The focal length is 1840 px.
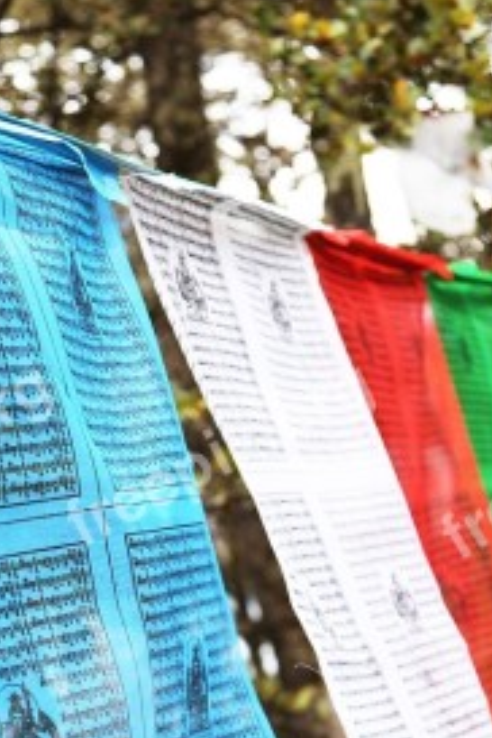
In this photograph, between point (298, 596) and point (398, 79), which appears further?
point (398, 79)

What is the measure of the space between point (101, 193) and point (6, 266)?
266 mm

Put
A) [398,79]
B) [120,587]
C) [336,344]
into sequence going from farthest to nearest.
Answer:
[398,79], [336,344], [120,587]

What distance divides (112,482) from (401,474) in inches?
40.3

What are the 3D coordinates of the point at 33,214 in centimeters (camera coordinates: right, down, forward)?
(-25, -18, 220)

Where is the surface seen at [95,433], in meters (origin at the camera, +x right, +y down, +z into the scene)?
(-0.18, 0.08, 2.19)

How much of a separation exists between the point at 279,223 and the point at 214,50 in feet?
9.71

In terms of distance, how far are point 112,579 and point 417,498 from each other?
114 centimetres

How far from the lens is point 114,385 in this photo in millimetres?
2289

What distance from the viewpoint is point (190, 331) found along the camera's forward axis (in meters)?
2.48

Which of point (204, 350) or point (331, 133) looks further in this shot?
point (331, 133)

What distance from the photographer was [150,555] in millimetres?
2218

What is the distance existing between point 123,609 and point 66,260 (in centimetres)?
43

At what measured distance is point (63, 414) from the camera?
6.96 ft

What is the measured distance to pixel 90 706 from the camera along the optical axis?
202 cm

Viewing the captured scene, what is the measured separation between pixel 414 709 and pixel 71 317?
0.84 metres

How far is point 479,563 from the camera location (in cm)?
338

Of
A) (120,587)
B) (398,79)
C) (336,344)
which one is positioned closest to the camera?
(120,587)

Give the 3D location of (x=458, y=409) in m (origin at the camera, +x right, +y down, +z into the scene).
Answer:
(0.40, 0.08, 3.44)

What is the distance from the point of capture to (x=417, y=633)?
2.79 meters

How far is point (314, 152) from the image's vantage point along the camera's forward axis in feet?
15.3

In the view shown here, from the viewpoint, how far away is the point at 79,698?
2012 mm
